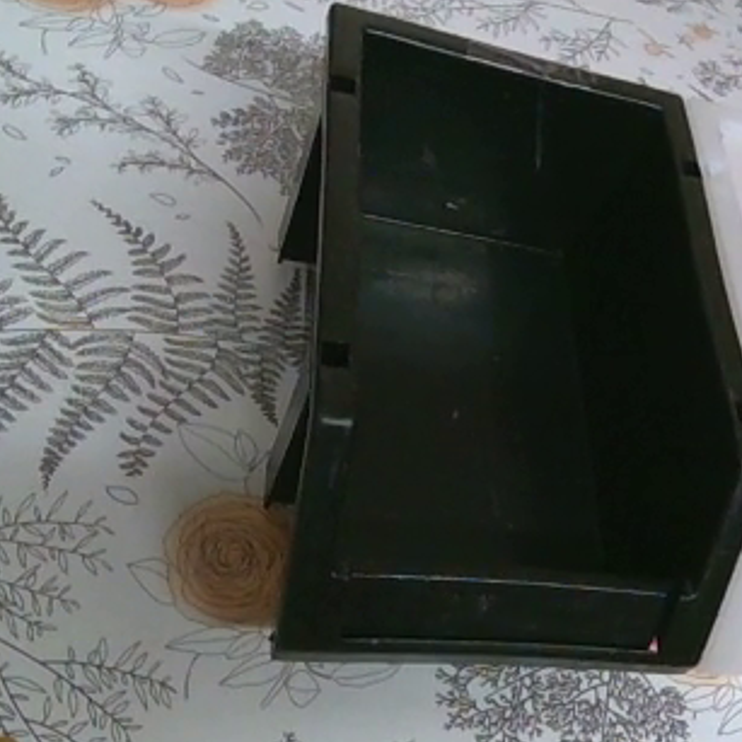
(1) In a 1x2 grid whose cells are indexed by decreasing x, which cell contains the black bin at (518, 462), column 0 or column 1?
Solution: Column 0
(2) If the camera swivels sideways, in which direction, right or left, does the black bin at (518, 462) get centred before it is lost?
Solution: Right
